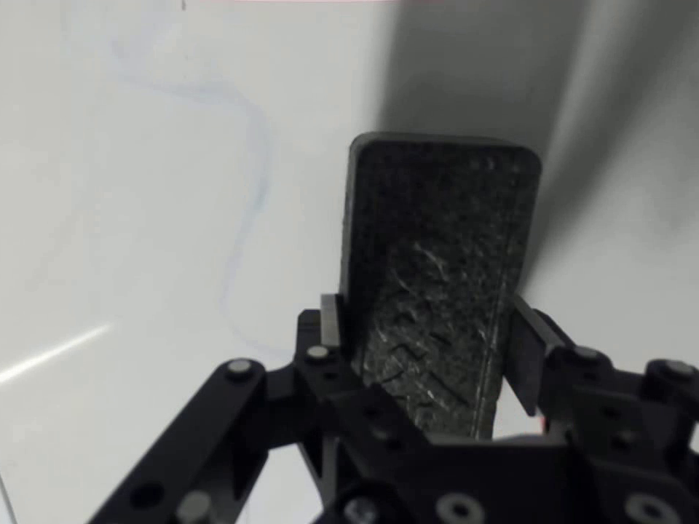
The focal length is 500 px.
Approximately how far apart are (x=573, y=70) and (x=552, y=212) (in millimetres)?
47

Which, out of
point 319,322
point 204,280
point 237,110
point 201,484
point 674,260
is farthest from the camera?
point 204,280

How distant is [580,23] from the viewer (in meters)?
0.162

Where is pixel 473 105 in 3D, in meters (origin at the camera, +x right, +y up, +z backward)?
(0.043, 0.054, -0.176)

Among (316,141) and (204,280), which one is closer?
(316,141)

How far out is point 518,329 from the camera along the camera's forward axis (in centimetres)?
15.1

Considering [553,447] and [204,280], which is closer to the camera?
[553,447]

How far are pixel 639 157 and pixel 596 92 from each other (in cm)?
2.6

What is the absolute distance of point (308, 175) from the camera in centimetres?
19.6

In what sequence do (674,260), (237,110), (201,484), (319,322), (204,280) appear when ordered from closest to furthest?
(201,484) → (319,322) → (674,260) → (237,110) → (204,280)

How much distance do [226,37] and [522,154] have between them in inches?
4.74

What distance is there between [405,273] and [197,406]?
0.071 metres

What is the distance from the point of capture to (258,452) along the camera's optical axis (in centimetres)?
11.4

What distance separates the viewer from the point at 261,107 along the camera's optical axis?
0.193 m

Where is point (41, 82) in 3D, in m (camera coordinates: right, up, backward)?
(-0.135, 0.079, -0.211)

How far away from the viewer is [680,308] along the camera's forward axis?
17.8cm

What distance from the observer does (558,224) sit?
181 millimetres

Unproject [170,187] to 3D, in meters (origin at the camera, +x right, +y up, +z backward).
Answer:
(-0.077, 0.032, -0.210)

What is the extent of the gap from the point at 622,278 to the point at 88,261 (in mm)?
223

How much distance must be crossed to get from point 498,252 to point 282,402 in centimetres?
7.5

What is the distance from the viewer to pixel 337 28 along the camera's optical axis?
179mm

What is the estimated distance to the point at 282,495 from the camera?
24.2 cm
